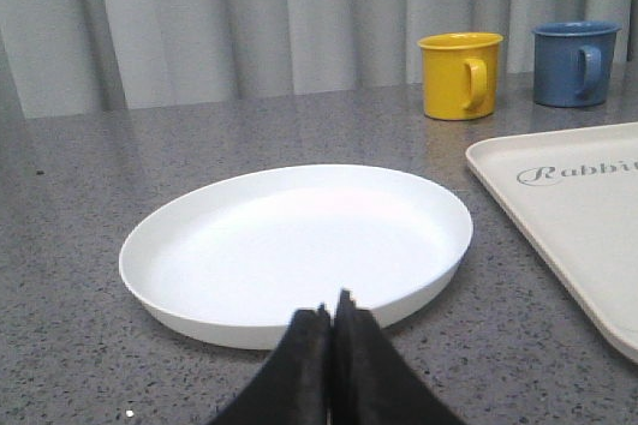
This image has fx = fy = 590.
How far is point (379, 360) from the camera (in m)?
0.092
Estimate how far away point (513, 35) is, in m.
0.693
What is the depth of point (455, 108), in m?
0.536
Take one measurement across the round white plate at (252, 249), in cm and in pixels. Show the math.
Physical span ≈ 17.3 cm
Edges: (128, 287), (469, 219)
Span in the image = √((469 − 128)² + (287 − 219)²) = 348 px
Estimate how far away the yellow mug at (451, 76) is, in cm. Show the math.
Physical span ≈ 6.5 cm
Edges: (423, 76), (496, 76)
Span in the image = 496 − 423 = 73 px
Depth = focal length × physical span ÷ span in the image = 590 × 6.5 ÷ 73 = 52.5 cm
